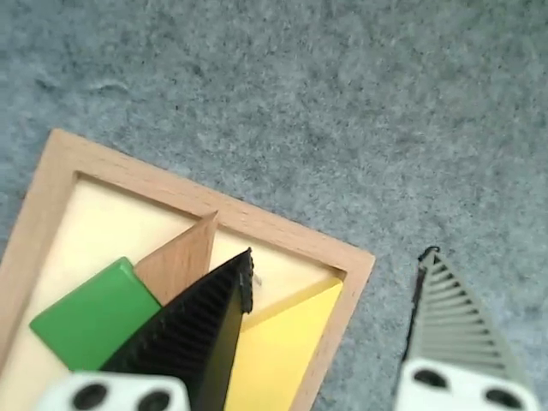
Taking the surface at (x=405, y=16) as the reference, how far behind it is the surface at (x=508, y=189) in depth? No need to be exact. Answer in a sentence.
The offset in depth of the surface at (x=508, y=189) relative to the surface at (x=405, y=16) is 23 mm.

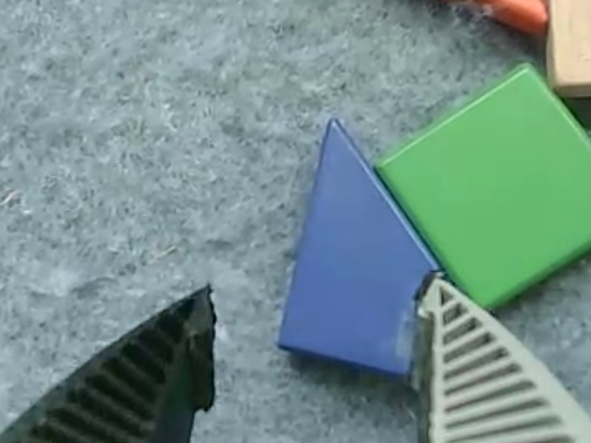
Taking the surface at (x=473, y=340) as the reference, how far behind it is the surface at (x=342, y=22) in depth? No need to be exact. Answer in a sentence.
The offset in depth of the surface at (x=342, y=22) relative to the surface at (x=473, y=340) is 50 mm.

